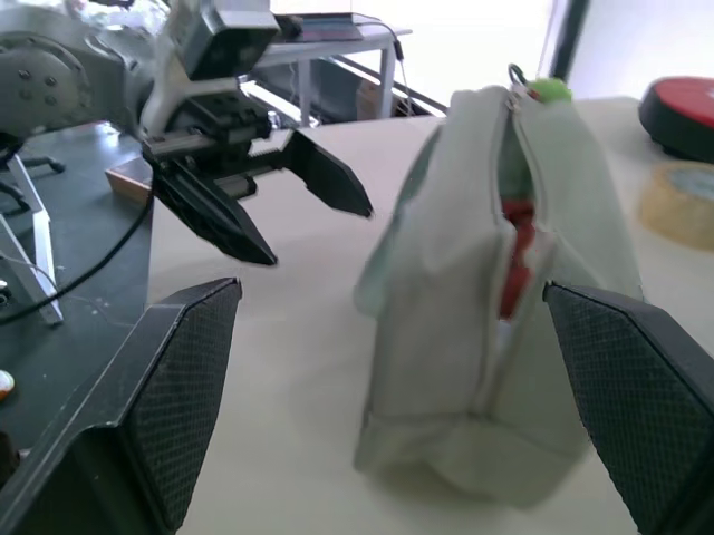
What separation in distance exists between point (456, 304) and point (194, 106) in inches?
6.69

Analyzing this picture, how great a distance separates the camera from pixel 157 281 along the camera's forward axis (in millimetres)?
361

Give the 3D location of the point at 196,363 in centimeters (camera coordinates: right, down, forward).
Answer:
(-2.6, 1.6, 7.5)

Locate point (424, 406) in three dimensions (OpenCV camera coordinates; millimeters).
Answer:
(31, 58, 185)

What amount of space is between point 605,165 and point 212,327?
176mm

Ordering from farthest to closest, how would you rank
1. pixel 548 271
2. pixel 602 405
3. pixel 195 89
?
pixel 195 89
pixel 548 271
pixel 602 405

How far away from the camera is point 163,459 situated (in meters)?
0.062

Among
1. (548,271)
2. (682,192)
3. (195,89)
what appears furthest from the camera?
(682,192)

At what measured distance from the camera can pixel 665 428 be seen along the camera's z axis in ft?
0.208

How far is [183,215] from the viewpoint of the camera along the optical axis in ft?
0.729

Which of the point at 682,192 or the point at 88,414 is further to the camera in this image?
the point at 682,192

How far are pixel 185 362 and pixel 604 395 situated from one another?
73 mm

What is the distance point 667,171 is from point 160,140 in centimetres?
49.7

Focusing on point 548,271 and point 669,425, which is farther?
point 548,271

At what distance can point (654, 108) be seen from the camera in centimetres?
58.8

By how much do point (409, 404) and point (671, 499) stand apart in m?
0.125

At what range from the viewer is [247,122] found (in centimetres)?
24.0

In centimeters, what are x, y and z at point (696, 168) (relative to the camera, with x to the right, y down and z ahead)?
(37.0, -10.6, 46.5)

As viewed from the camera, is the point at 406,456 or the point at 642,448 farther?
the point at 406,456

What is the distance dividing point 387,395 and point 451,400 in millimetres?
27

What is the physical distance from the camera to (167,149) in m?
0.219

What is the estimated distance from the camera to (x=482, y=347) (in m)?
0.172

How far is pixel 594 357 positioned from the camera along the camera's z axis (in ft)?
0.271
